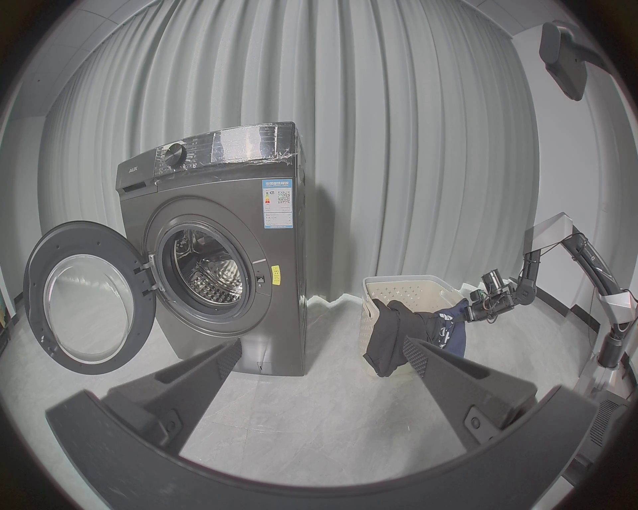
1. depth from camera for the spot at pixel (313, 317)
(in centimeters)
96.6
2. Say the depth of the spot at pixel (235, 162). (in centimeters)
32.4
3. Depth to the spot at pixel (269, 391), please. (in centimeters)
54.0
